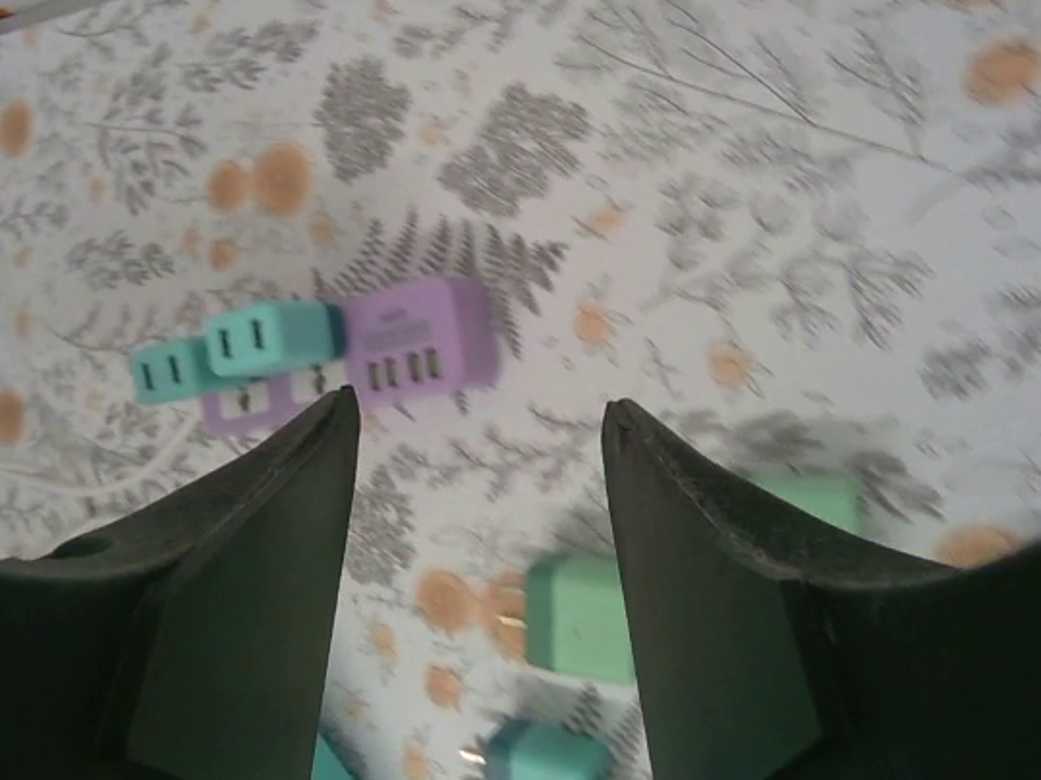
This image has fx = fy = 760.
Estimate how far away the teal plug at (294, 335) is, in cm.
31.5
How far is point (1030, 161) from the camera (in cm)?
24.6
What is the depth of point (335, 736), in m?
0.379
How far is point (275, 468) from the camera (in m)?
0.101
